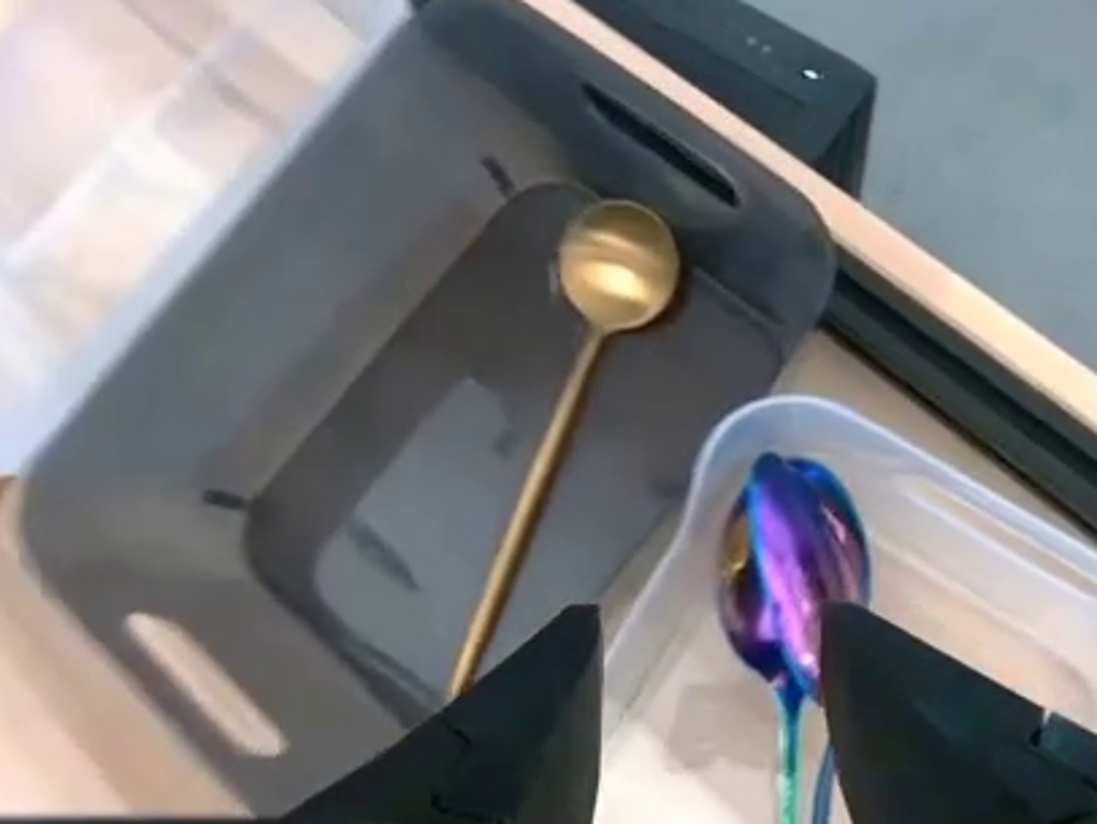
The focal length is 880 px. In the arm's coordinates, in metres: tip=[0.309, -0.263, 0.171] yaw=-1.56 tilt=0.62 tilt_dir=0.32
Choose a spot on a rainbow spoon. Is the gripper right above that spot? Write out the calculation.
Rainbow spoon: pixel (789, 600)
Where the gripper would land: (776, 661)
Offset right in the picture ≈ 0.004 m
Offset up in the picture ≈ 0.015 m
Picture right, in the arm's axes = (cos(yaw), sin(yaw)) = (cos(-1.56), sin(-1.56)) = (0.011, -1.000)
Picture up, in the arm's axes = (-sin(yaw), cos(yaw)) = (1.000, 0.011)
Move = offset right × picture right + offset up × picture up = 0.004 × (0.011, -1.000) + 0.015 × (1.000, 0.011) = (0.015, -0.004) m
New position = tip + move = (0.309, -0.263) + (0.015, -0.004) = (0.324, -0.267) m
Length of the move = √(0.015² + (-0.004)²) = 0.016 m
Lined up (within 0.02 m)? 0.016 < 0.02, so yes
